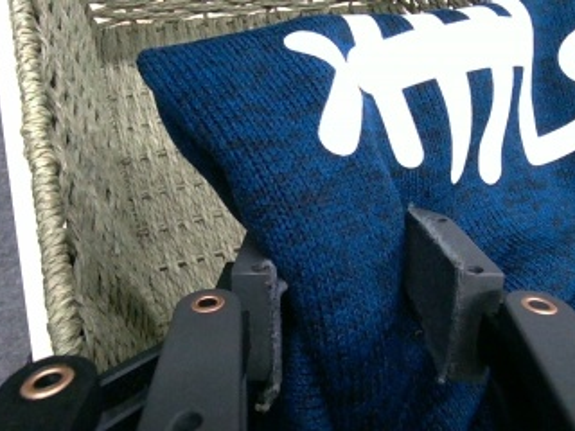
Input: Depth of the spot at pixel <180, 196> minus depth of the spot at pixel <469, 333>?
Output: Roughly 175 mm.
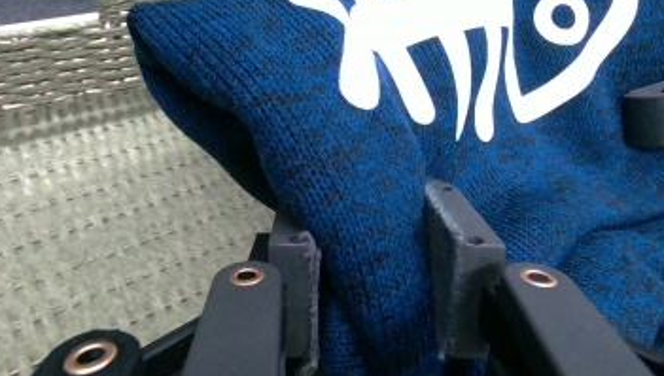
Input: Depth of the spot at pixel <122, 121> minus depth of the spot at pixel <458, 373>?
Output: Roughly 245 mm.
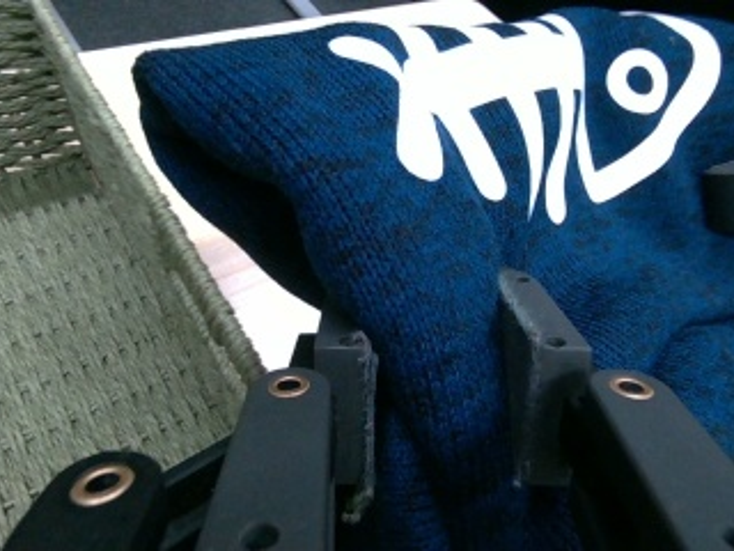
Input: Depth of the spot at pixel <111, 226> minus depth of the spot at pixel <519, 249>?
Output: Roughly 198 mm.
